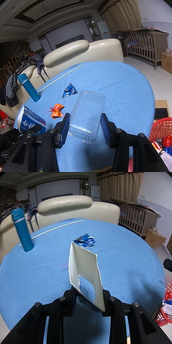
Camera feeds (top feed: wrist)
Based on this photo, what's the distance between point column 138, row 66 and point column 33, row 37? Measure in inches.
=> About 215.2in.
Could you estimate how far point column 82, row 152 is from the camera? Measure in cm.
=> About 16.1cm.
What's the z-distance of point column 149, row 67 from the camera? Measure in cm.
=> About 147.2cm.
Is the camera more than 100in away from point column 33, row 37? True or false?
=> True.
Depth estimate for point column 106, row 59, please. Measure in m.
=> About 0.836m.
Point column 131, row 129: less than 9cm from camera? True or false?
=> False.
